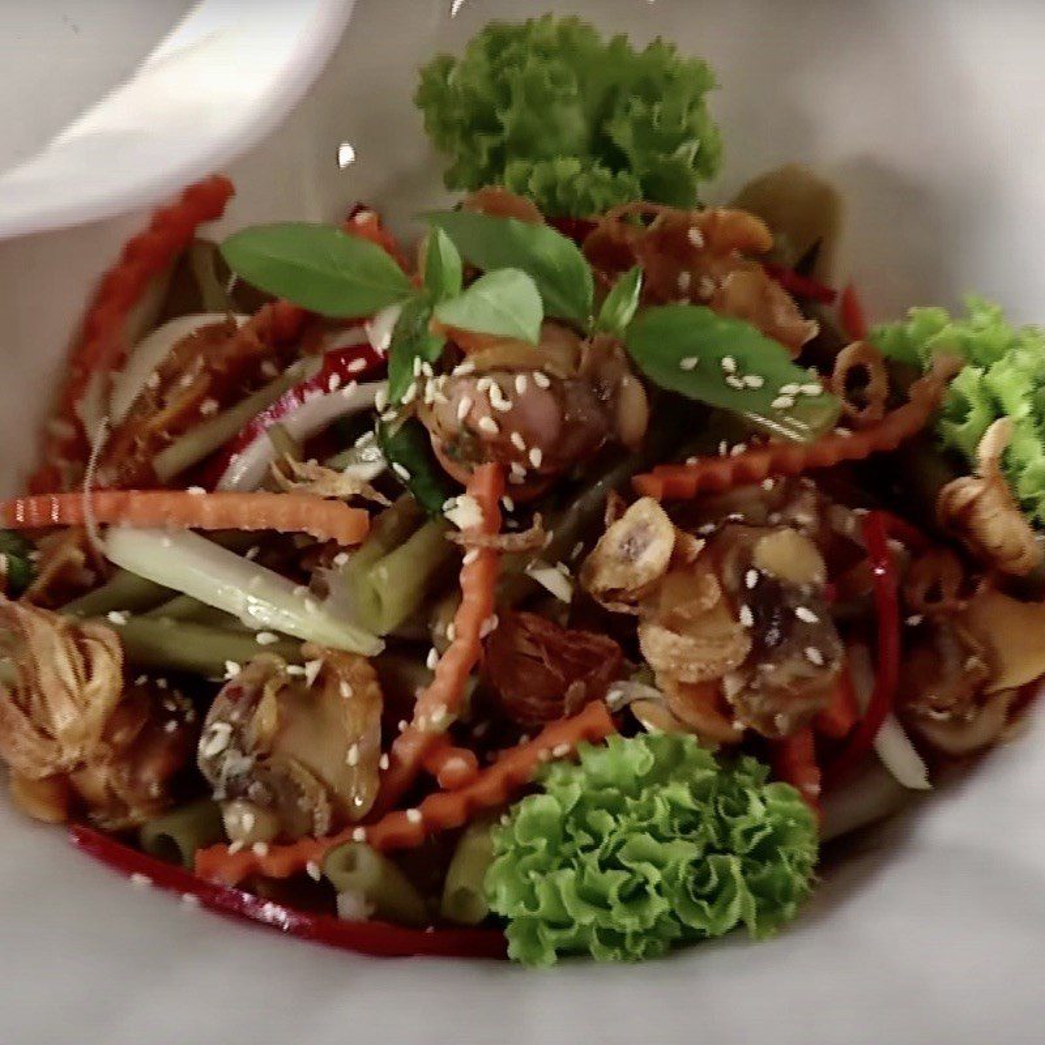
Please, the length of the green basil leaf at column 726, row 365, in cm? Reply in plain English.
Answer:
Judging from the image, the green basil leaf at column 726, row 365 is about 3.8 centimeters long.
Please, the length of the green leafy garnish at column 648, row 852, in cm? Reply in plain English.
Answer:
Judging from the image, the green leafy garnish at column 648, row 852 is about 5.1 centimeters long.
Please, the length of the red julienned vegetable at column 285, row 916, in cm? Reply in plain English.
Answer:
Judging from the image, the red julienned vegetable at column 285, row 916 is about 7.1 centimeters long.
